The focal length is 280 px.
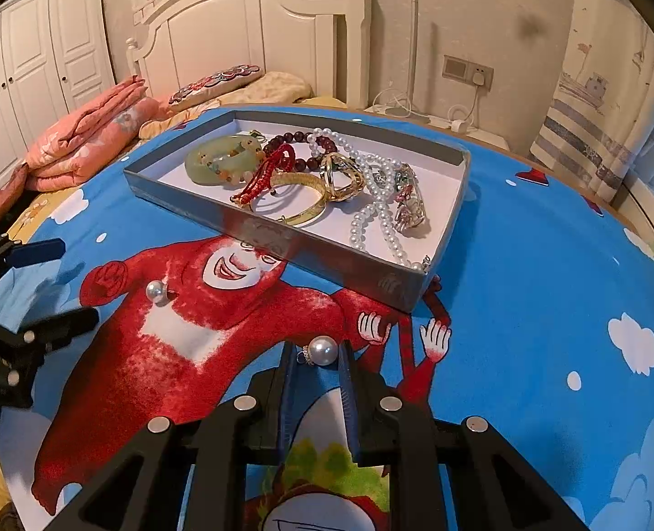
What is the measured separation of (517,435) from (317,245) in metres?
0.142

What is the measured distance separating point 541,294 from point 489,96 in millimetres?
932

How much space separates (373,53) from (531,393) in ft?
3.595

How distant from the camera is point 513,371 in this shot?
11.6 centimetres

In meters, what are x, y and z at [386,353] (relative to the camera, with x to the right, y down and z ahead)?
(0.029, 0.042, 0.129)

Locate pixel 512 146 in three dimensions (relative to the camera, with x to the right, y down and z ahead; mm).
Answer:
(676, -442, 789)

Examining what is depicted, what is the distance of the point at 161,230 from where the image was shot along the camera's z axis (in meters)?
0.197

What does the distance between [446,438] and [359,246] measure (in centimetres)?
12.7

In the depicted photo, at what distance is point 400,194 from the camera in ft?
0.657

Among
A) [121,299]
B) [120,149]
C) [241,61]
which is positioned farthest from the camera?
[241,61]

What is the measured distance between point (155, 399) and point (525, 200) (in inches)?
13.12

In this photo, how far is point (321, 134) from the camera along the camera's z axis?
22.0cm

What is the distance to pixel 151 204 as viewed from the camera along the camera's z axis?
224mm

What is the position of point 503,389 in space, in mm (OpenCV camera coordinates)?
(90, 61, 111)

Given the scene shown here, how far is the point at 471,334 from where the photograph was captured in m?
0.133

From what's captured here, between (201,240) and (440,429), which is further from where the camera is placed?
(201,240)

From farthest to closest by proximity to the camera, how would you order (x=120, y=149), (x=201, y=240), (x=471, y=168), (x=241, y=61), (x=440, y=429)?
(x=241, y=61) > (x=120, y=149) > (x=471, y=168) > (x=201, y=240) > (x=440, y=429)

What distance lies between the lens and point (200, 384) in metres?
0.116

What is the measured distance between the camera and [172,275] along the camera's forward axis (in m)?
0.164

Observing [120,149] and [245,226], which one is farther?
[120,149]

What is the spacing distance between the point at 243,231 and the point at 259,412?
0.405 feet

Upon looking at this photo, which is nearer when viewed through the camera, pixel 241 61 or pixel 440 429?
pixel 440 429

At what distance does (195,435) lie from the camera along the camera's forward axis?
0.062 m
